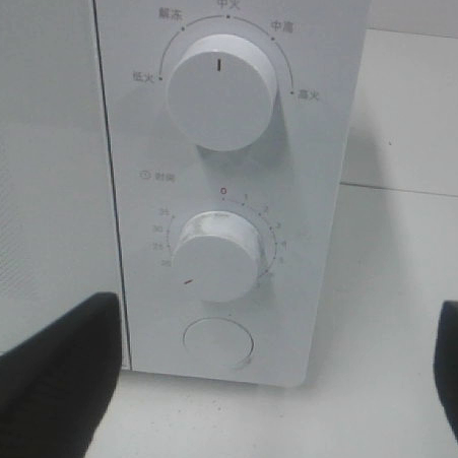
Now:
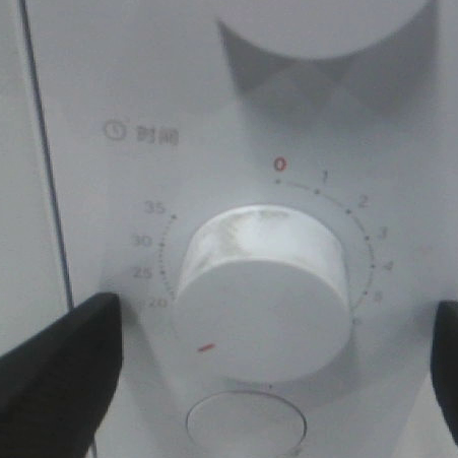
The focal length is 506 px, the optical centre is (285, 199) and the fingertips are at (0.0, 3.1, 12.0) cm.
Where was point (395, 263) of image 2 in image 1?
[287, 241]
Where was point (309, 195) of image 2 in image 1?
[239, 206]
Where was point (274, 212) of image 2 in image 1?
[222, 214]
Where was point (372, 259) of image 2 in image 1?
[275, 239]
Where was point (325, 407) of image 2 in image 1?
[263, 331]
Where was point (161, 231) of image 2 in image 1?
[167, 224]
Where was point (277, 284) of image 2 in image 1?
[220, 248]
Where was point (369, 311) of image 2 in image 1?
[278, 268]
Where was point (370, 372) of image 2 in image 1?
[284, 305]
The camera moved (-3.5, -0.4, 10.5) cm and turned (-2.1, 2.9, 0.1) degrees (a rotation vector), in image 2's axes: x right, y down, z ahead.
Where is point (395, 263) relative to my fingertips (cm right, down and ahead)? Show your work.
In image 1: (287, 241)
Lens distortion: small
Without the rotation = (287, 241) rotated by (2.1, -2.9, -0.1) degrees = (261, 222)
Shift in x = 261 - 395 = -134 px
Pixels from centre = 261 - 285 = -24 px
Depth = (focal length * move right - pixels from centre * move ahead) / shift = (506 * (-3.5) - (-24) * 10.5) / (-134) = (-1771 - (-252)) / (-134) = -1519 / (-134) = 11.3 cm
Right of the camera = (x - centre x) * depth / focal length = (395 - 285) * 11.3 / 506 = 2.5 cm
Down from the camera = (y - centre y) * depth / focal length = (263 - 199) * 11.3 / 506 = 1.4 cm
Offset = (right, down, depth) - fingertips = (2.5, 1.4, 11.3) - (0.0, 3.1, 12.0) = (2.5, -1.7, -0.7) cm
Between the fingers? no
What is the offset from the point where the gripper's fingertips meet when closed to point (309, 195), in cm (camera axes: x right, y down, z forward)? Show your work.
In image 1: (239, 206)
Lens distortion: small
Without the rotation = (239, 206) rotated by (2.1, -2.9, -0.1) degrees = (213, 188)
Shift in x = 213 - 309 = -96 px
Pixels from centre = 213 - 285 = -72 px
Depth = (focal length * move right - pixels from centre * move ahead) / shift = (506 * (-3.5) - (-72) * 10.5) / (-96) = (-1771 - (-756)) / (-96) = -1015 / (-96) = 10.6 cm
Right of the camera = (x - centre x) * depth / focal length = (309 - 285) * 10.6 / 506 = 0.5 cm
Down from the camera = (y - centre y) * depth / focal length = (195 - 199) * 10.6 / 506 = -0.1 cm
Offset = (right, down, depth) - fingertips = (0.5, -0.1, 10.6) - (0.0, 3.1, 12.0) = (0.5, -3.2, -1.4) cm
Between the fingers? no
